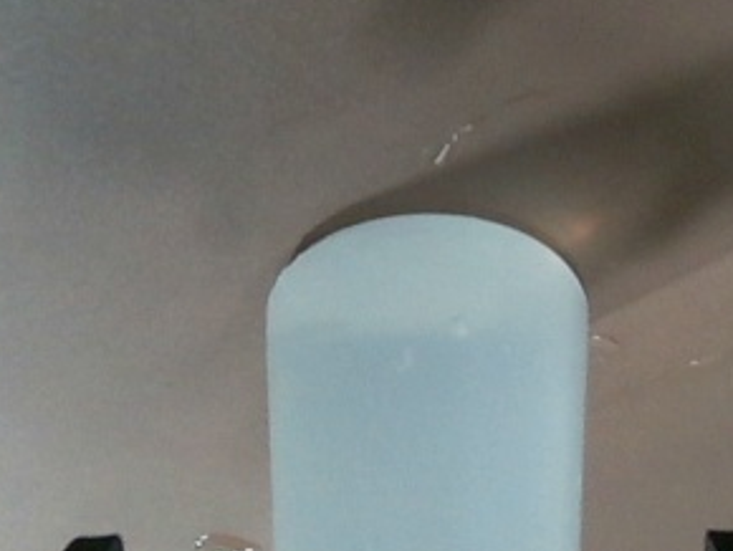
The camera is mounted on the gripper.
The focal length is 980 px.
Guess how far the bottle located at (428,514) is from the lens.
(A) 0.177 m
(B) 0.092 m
A

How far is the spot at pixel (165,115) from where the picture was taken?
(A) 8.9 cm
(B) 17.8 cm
B

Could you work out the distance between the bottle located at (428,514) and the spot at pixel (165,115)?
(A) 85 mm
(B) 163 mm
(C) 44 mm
A

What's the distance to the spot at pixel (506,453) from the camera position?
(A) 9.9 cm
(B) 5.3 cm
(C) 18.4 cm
C

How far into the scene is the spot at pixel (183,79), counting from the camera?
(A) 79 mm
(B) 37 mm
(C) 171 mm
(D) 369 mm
C

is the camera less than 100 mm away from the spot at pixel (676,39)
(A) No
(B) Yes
A

